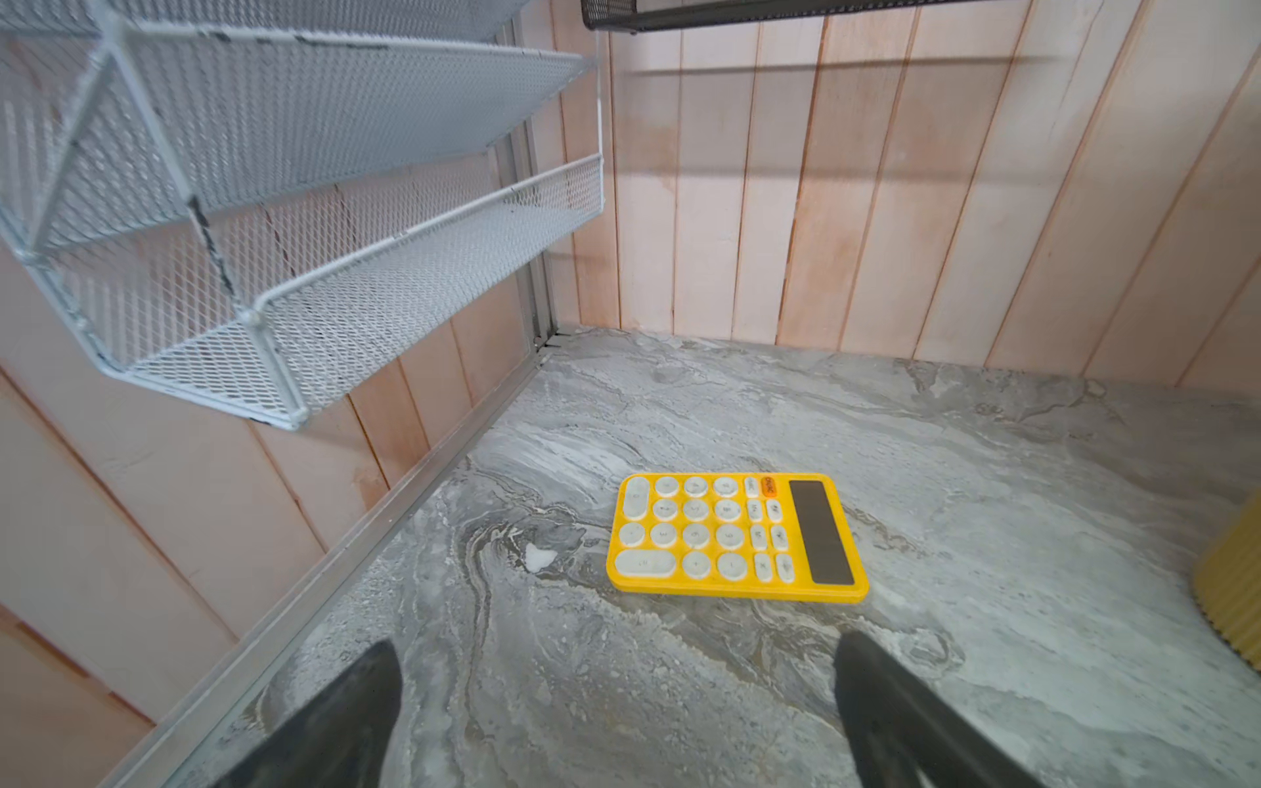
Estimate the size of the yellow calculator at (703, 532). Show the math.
Physical size ≈ 13.7 cm
Edges: (613, 529), (852, 539)
Size in pixels = √((852 - 613)² + (539 - 529)²) = 239 px
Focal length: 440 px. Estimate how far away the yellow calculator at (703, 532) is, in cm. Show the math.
Distance from the camera = focal length · physical size / size in pixels = 440 · 13.7 / 239 = 25.2 cm
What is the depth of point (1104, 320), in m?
0.39
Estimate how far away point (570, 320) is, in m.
0.57
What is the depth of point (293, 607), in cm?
26.1
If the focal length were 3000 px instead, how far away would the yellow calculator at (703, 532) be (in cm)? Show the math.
Distance from the camera = focal length · physical size / size in pixels = 3000 · 13.7 / 239 = 172.0 cm
